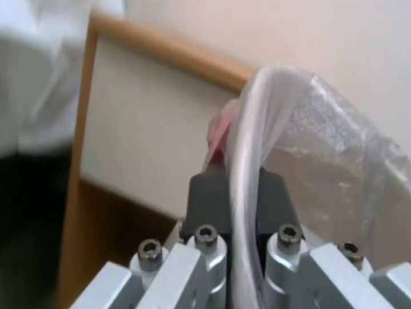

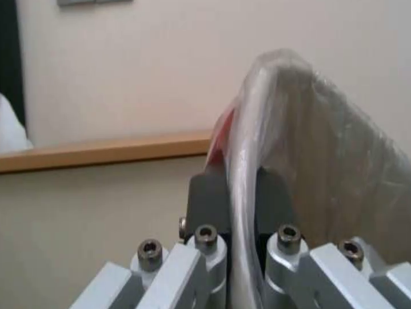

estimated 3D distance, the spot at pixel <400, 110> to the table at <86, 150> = 74.1 centimetres.
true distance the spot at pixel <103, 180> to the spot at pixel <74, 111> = 38.7 centimetres.
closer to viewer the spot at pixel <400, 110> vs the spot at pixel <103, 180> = The spot at pixel <103, 180>.
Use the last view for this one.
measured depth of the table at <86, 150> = 33.1 centimetres.
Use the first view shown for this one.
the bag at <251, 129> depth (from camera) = 11.7 centimetres.
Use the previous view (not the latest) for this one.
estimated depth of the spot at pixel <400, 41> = 60.1 centimetres.
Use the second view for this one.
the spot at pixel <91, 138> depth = 67.9 centimetres.
